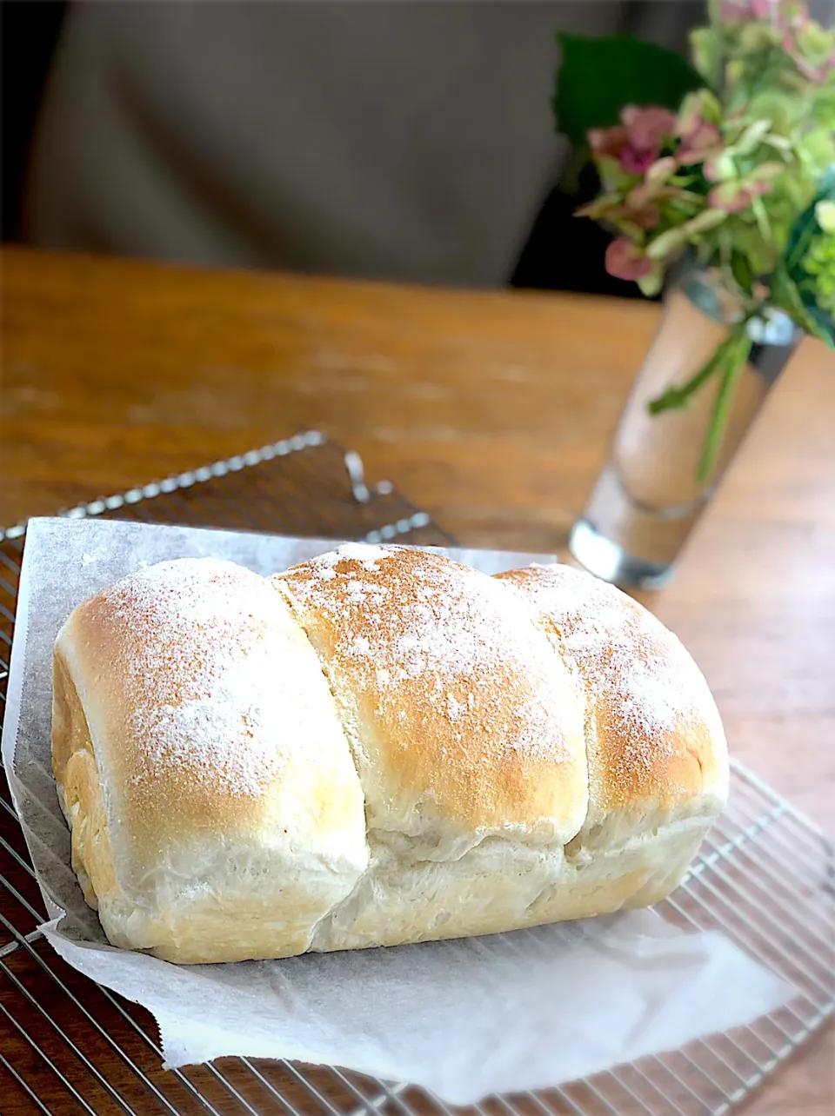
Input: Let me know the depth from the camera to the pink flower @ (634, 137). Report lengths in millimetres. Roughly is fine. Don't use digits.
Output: Six hundred seventy-one millimetres.
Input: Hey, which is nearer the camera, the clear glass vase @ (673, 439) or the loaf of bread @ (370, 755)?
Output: The loaf of bread.
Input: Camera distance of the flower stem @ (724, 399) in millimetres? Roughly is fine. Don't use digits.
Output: Six hundred ninety-nine millimetres.
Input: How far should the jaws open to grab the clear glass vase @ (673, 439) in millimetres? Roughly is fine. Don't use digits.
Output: Forty-eight millimetres.
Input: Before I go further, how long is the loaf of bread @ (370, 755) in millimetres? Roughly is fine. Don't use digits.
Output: Two hundred eight millimetres.
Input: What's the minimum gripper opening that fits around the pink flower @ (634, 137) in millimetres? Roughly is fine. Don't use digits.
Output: Thirty-three millimetres.
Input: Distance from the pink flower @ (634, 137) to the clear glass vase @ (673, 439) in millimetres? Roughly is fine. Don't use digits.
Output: One hundred twenty-six millimetres.
